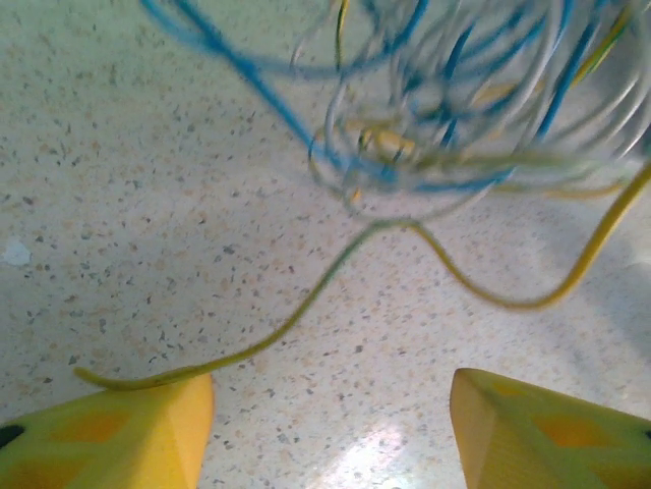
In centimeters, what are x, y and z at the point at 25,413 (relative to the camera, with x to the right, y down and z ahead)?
(-9.4, 5.3, 12.2)

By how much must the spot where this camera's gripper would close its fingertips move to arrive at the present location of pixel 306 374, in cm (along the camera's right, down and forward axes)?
(-0.9, 2.1, 7.4)

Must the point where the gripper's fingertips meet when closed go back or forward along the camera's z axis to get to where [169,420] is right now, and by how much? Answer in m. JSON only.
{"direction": "back", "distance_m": 0.021}

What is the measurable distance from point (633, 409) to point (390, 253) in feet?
0.68

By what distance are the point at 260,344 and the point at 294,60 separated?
151 millimetres

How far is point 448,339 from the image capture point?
20.7 centimetres

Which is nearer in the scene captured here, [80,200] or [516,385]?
[516,385]

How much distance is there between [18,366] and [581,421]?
15.3cm

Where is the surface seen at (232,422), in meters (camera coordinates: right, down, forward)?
(-0.035, 0.067, 0.148)

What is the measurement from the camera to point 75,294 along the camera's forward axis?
138 millimetres

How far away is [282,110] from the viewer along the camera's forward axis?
0.20m

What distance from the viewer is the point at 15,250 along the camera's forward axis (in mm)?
133

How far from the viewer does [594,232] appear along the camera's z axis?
11.69 inches

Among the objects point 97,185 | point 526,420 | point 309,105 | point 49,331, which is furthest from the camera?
point 309,105

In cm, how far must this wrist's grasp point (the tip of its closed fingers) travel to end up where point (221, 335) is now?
7.6

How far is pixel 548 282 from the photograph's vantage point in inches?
10.24

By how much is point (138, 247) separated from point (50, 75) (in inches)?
3.04

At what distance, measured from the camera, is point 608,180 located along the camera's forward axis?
1.119ft

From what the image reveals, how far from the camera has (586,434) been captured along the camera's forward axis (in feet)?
0.22

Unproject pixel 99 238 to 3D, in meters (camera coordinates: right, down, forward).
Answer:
(-0.084, -0.002, 0.146)

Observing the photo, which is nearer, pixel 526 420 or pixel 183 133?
pixel 526 420

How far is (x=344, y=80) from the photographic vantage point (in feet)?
0.75

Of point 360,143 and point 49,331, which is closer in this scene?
point 49,331

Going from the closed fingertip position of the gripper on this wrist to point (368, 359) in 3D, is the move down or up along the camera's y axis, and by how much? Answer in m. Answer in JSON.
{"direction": "down", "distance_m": 0.019}

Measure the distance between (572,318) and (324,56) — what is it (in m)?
0.23

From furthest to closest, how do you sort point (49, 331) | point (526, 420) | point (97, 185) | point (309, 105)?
point (309, 105) → point (97, 185) → point (49, 331) → point (526, 420)
